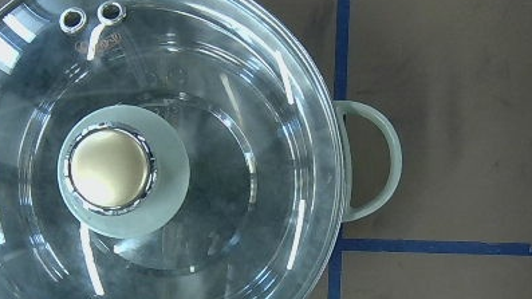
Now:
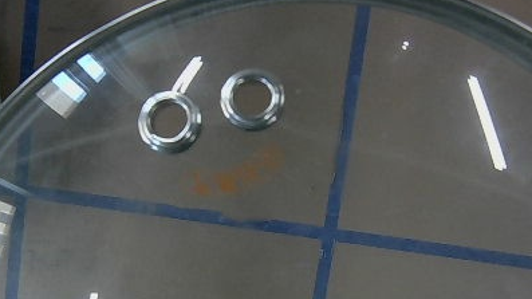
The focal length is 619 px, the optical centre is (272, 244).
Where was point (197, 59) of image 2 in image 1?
out of view
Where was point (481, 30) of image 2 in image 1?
out of view
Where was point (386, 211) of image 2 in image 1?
out of view
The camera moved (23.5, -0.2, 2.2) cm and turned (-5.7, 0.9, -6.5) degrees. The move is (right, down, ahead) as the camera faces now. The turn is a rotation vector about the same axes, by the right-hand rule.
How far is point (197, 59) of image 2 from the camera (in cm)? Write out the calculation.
Match in image 1: out of view, so can't triangulate
Estimated depth ≈ 18.3 cm
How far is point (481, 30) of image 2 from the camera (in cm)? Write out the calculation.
Match in image 1: out of view, so can't triangulate
Estimated depth ≈ 16.8 cm
